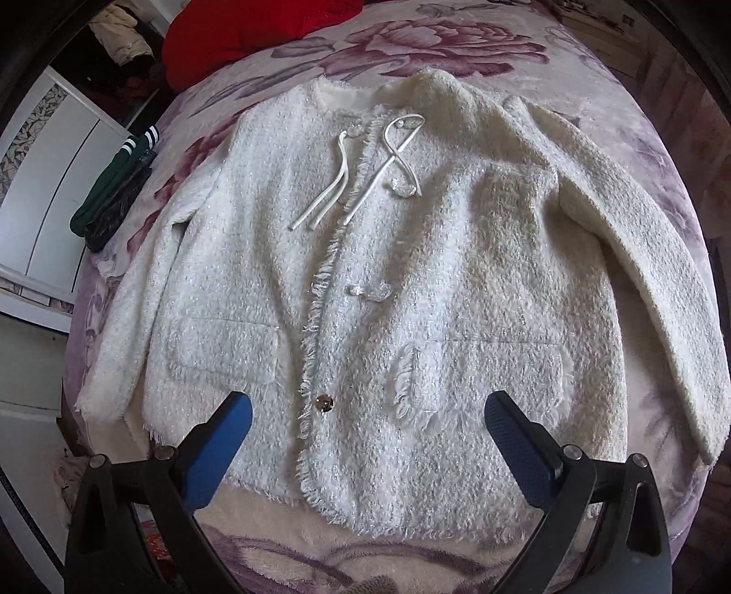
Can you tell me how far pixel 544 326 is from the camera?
194 mm

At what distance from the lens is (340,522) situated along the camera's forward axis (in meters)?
0.184

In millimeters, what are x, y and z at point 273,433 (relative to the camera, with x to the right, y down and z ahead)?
(-81, 109, 220)

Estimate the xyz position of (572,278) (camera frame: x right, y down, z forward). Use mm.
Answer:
(184, -28, 196)

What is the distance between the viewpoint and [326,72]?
398 mm

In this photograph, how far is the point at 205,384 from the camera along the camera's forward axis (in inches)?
9.57

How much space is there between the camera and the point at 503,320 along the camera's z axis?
0.669 ft

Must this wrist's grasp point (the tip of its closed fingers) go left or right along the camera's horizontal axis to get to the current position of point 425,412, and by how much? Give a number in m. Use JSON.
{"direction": "right", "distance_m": 0.046}

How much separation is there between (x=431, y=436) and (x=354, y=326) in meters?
0.108

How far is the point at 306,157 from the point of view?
1.010 feet

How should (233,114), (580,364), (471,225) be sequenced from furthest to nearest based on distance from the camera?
(233,114) → (471,225) → (580,364)

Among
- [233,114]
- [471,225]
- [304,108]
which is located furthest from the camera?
[233,114]

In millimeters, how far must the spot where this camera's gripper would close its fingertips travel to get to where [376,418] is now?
87

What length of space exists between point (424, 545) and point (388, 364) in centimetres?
17.1

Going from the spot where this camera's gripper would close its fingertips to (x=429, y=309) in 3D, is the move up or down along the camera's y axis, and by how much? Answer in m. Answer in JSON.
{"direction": "up", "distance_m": 0.035}

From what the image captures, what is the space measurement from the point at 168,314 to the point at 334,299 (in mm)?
206

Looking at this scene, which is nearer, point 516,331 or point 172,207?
point 516,331

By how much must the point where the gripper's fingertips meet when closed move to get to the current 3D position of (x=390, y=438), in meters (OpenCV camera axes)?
(0.020, 0.064, 0.066)

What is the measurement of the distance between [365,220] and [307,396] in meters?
0.167

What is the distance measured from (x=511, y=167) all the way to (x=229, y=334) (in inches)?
12.90

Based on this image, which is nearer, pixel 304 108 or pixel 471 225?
pixel 471 225

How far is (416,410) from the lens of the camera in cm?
19.9

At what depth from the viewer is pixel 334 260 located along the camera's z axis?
0.811 feet

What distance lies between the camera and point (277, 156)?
314 millimetres

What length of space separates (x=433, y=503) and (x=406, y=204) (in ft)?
0.875

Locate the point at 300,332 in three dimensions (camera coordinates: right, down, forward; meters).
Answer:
(-0.055, 0.019, 0.236)
